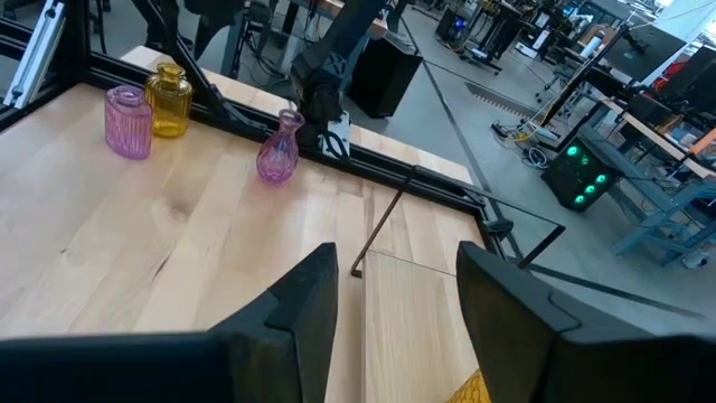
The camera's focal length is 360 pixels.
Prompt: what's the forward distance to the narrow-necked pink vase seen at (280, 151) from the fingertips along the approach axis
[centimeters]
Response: 42.4

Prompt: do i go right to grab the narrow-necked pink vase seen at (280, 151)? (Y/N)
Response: N

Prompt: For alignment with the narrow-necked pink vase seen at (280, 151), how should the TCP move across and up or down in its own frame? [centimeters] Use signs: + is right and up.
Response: [-12.6, -6.2]

